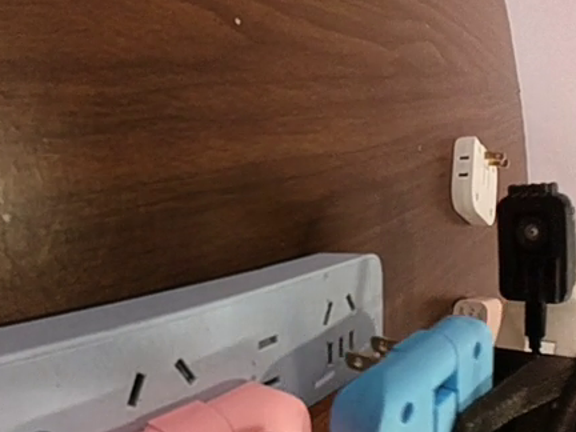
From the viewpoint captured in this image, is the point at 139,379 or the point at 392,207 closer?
the point at 139,379

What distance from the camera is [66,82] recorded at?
0.102 meters

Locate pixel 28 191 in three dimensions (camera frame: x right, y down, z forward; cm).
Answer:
(-6.2, -0.6, 9.6)

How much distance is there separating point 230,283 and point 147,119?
53 millimetres

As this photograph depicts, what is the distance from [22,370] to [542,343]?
216 millimetres

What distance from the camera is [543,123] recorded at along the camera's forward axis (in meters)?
0.544

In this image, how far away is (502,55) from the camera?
0.445 m

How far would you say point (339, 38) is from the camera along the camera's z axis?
19.5 cm

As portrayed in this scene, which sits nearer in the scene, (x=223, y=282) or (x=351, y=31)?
(x=223, y=282)

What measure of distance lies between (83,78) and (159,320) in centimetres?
6.6

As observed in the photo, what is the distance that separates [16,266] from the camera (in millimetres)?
93

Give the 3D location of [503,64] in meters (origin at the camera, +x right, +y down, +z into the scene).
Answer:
(0.242, -0.169, 0.446)

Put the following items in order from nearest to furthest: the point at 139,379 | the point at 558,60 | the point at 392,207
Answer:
the point at 139,379 → the point at 392,207 → the point at 558,60

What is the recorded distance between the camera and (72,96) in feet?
0.340

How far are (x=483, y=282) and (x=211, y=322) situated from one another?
32.4 cm

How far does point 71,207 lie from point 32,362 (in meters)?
0.045

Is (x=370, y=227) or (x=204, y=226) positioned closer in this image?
(x=204, y=226)

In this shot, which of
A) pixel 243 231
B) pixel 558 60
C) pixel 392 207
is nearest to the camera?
pixel 243 231

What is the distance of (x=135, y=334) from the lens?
0.289 ft

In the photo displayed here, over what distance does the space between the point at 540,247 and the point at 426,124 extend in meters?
0.115

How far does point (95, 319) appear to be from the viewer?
0.304 feet

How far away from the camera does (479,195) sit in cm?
30.1

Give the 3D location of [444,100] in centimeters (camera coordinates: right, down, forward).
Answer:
(10.9, -8.0, 29.2)
